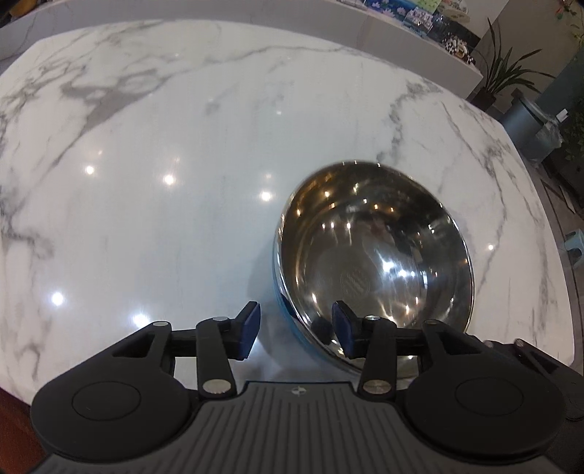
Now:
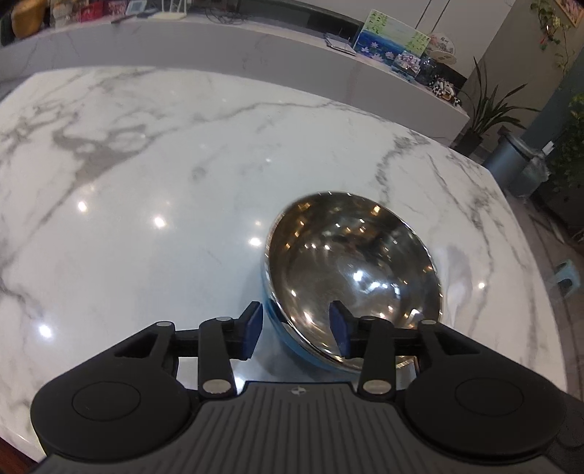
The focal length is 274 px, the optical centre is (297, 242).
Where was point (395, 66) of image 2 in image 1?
[407, 21]
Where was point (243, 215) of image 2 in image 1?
[257, 144]
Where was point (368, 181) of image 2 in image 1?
[382, 118]
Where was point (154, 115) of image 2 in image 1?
[165, 60]
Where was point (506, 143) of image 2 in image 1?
[520, 105]
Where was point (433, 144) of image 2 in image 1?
[446, 93]
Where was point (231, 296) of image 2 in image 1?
[246, 219]
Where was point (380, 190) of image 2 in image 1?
[394, 129]
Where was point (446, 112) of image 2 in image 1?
[459, 70]
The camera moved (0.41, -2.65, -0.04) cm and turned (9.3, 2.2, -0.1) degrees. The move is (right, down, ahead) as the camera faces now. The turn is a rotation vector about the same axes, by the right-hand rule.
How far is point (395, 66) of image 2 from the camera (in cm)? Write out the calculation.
Same point in image 1: (407, 21)
Lens distortion: too large to triangulate
Depth by eye ≈ 119.9 cm
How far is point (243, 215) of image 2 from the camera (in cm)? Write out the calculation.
Same point in image 1: (257, 144)
Lens distortion: too large to triangulate
Depth by eye ≈ 25.4 cm
